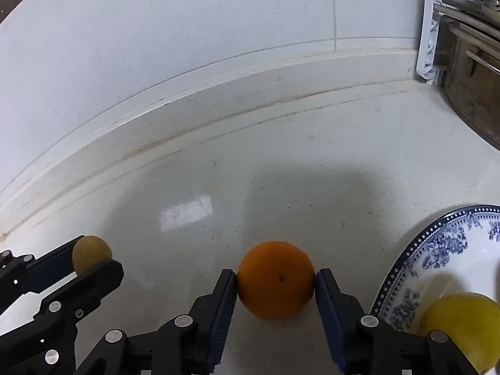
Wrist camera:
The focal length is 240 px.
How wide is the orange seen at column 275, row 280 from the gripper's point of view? Approx. 3.7 centimeters.
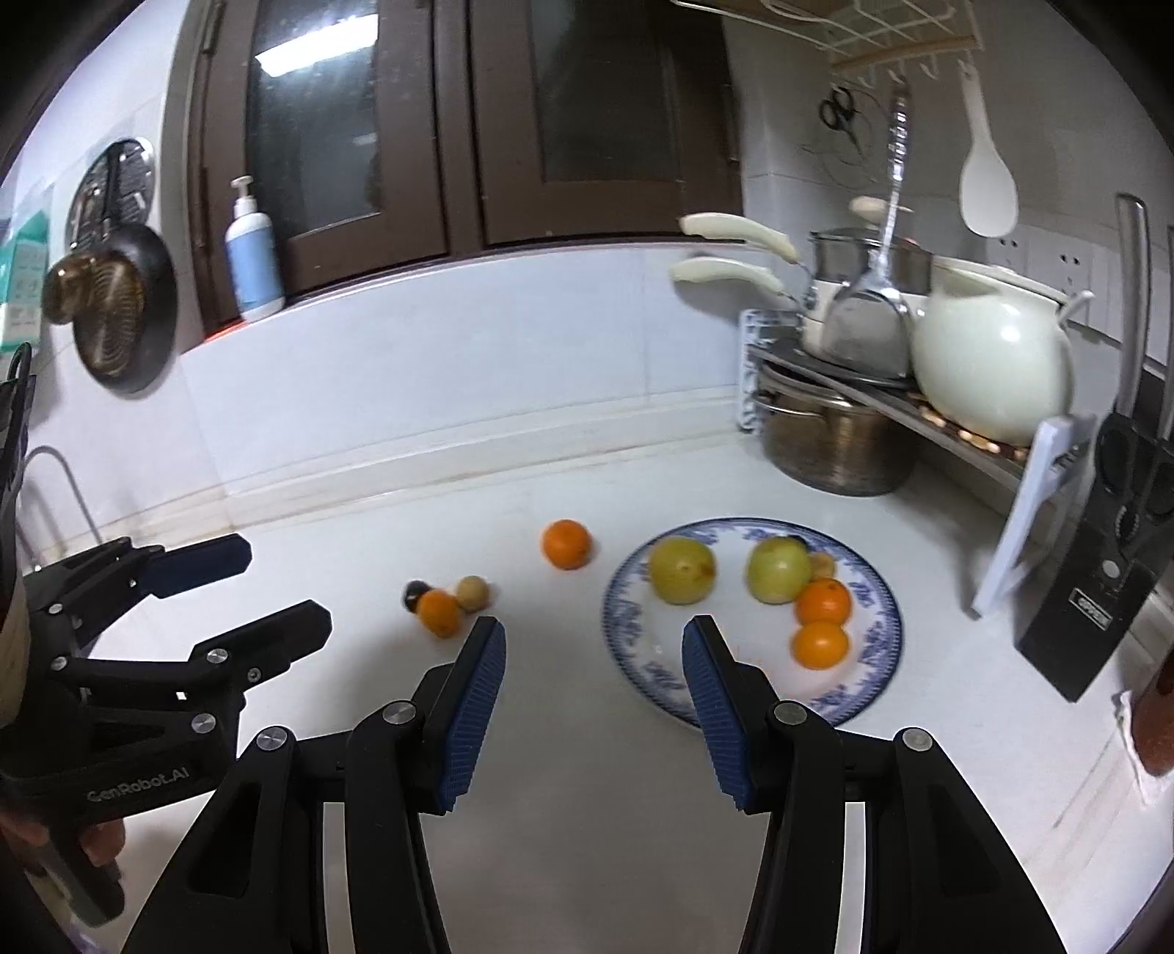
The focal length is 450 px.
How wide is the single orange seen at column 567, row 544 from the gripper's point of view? Approx. 4.4 centimeters.
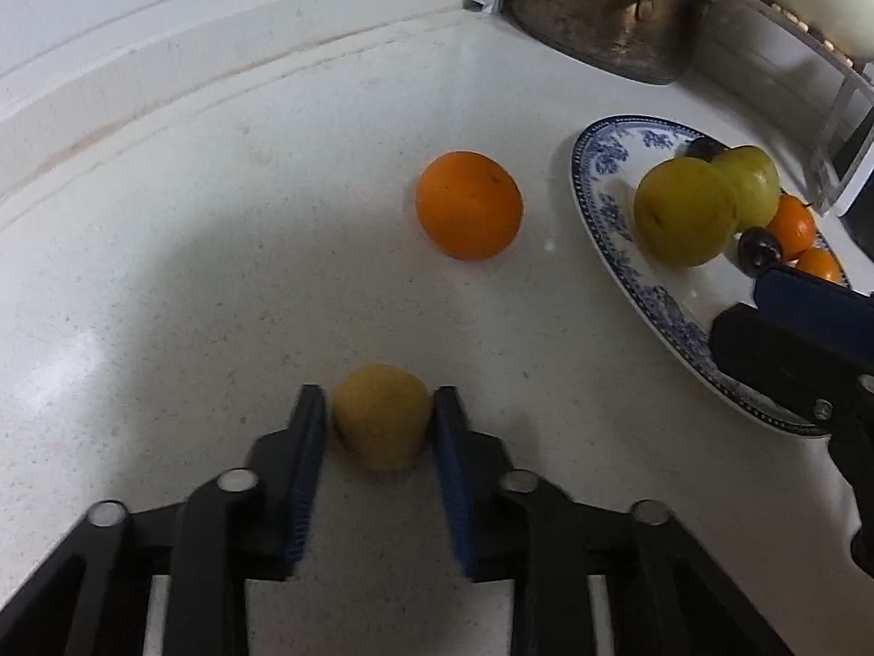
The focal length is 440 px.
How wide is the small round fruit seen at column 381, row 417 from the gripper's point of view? Approx. 2.4 centimeters.
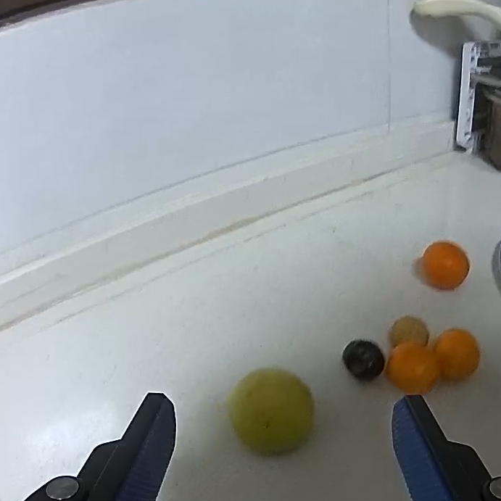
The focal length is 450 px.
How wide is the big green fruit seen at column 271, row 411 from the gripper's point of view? Approx. 4.7 centimeters.
